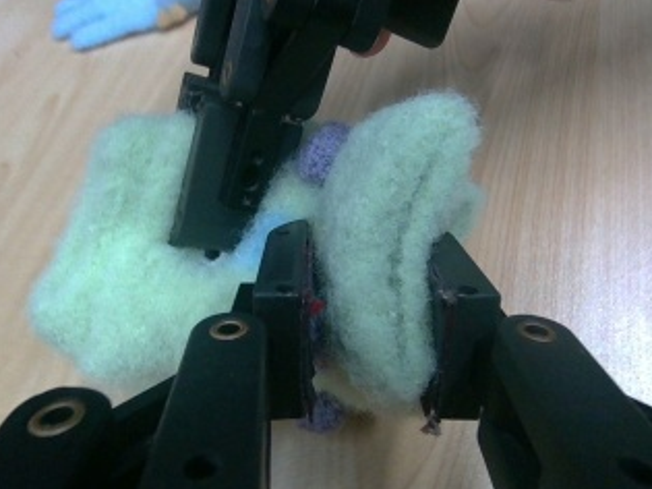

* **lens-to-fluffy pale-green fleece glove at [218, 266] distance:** 9.8 cm
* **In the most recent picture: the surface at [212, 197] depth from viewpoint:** 10.8 cm
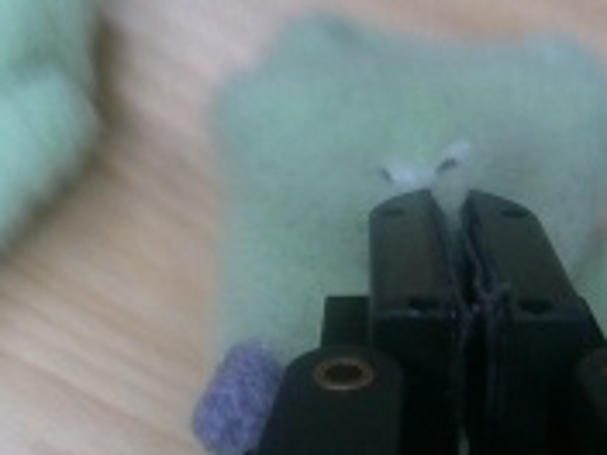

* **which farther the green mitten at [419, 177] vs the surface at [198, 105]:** the surface at [198, 105]
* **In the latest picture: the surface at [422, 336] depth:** 7.4 cm
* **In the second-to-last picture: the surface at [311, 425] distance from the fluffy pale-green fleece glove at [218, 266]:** 5.9 cm
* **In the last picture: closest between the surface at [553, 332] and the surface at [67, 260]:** the surface at [553, 332]
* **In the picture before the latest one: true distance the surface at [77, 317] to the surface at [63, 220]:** 13.4 cm
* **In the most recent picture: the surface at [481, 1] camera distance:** 15.9 cm
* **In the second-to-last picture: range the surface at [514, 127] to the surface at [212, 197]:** 12.2 cm
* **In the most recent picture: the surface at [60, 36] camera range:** 13.7 cm
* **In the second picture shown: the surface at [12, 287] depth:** 14.4 cm
